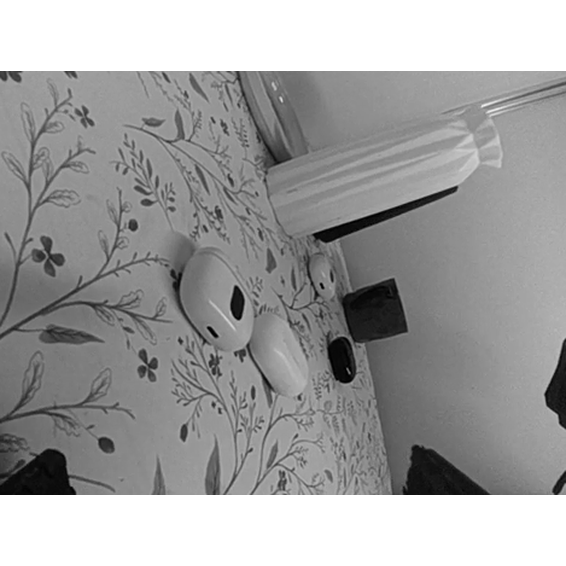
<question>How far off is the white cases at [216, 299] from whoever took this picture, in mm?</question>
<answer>196 mm.</answer>
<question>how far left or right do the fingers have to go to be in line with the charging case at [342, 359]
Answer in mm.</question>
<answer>Right 118 mm.</answer>
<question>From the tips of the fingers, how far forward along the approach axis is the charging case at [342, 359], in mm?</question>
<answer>299 mm.</answer>
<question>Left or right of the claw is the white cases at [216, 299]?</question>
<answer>Left.</answer>
